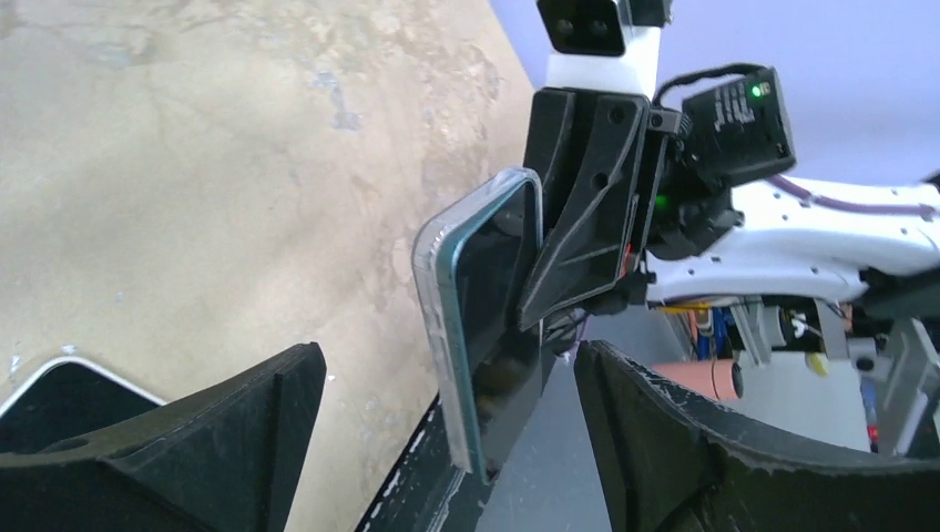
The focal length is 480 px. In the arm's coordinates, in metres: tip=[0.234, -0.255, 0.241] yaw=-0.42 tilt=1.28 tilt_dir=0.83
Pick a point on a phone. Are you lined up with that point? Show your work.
Phone: at (478, 243)
Going straight down, the gripper lands at: (190, 384)
Offset right in the picture ≈ 0.017 m
Offset up in the picture ≈ 0.042 m
Picture right, in the arm's axes = (cos(yaw), sin(yaw)) = (cos(-0.42), sin(-0.42)) = (0.913, -0.408)
Picture up, in the arm's axes = (-sin(yaw), cos(yaw)) = (0.408, 0.913)
Move = offset right × picture right + offset up × picture up = 0.017 × (0.913, -0.408) + 0.042 × (0.408, 0.913) = (0.033, 0.031) m
New position = tip + move = (0.234, -0.255) + (0.033, 0.031) = (0.267, -0.224) m
Length of the move = √(0.033² + 0.031²) = 0.045 m
Lined up (within 0.02 m)? 0.045 ≥ 0.02, so no
